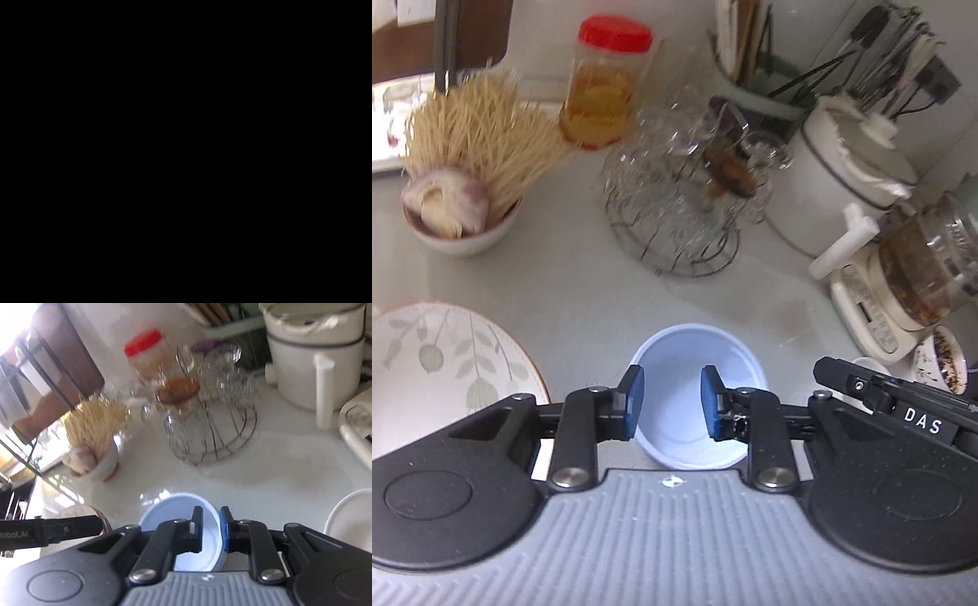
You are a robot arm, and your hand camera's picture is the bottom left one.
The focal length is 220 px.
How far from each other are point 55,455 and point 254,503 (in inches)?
22.99

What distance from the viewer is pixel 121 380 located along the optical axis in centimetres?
56.0

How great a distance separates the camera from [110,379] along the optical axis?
548mm

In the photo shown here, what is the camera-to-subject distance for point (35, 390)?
0.411 m

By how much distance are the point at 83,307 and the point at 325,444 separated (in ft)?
1.930

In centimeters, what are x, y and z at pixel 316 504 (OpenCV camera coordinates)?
(17.0, 6.6, 24.3)

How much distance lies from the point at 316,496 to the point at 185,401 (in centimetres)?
21.3

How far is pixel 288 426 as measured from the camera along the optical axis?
1.101 ft

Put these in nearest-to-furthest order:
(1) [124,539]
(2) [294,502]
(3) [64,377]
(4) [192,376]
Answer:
(1) [124,539], (2) [294,502], (4) [192,376], (3) [64,377]

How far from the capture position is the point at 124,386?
1.874ft

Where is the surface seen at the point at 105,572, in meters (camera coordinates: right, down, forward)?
(-0.024, 0.034, 0.054)

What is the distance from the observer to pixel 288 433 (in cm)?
32.8

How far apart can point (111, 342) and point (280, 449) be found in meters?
0.465

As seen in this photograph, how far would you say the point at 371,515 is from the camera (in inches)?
7.22

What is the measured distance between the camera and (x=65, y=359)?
1.392 ft

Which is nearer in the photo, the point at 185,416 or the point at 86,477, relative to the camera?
the point at 185,416

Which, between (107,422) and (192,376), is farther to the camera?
(107,422)

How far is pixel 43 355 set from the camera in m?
0.368

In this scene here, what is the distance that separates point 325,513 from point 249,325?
35.5 cm

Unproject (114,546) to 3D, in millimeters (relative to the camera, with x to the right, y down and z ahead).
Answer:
(-26, 33, 71)

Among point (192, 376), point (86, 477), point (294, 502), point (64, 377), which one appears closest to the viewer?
point (294, 502)

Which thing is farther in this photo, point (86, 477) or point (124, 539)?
point (86, 477)
